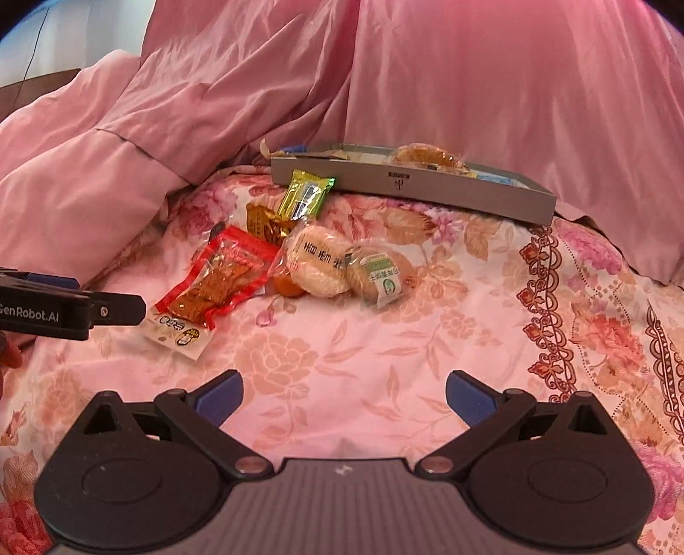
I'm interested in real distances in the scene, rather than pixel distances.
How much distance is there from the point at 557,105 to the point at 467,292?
476mm

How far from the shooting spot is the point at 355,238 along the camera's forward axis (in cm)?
34.9

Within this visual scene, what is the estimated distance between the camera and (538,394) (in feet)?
0.663

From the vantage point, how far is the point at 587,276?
0.906ft

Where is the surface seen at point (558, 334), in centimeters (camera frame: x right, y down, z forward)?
(20.6, 3.6, 25.5)

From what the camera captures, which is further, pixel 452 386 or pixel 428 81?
pixel 428 81

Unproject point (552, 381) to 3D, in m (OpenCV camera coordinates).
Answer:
(0.168, 0.068, 0.212)

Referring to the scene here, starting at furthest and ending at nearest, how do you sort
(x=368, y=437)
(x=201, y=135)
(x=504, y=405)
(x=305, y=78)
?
(x=305, y=78) → (x=201, y=135) → (x=368, y=437) → (x=504, y=405)

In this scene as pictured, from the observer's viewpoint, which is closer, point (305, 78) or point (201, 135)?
point (201, 135)

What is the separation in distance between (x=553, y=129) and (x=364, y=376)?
0.578m

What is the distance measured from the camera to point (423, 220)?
1.070ft

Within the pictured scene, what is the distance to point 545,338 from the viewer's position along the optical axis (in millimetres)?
252

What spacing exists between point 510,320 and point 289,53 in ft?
2.039

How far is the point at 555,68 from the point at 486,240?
18.37 inches

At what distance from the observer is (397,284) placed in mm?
290

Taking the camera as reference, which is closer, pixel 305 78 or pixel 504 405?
pixel 504 405

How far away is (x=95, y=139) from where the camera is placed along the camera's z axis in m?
0.280

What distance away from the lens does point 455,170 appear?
0.327 m

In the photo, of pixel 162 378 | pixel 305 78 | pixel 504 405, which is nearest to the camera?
pixel 504 405

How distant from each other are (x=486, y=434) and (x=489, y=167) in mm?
548

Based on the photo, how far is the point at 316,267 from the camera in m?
0.286

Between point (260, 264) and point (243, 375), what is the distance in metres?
0.129

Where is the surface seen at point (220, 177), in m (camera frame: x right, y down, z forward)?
(-0.191, -0.183, 0.435)
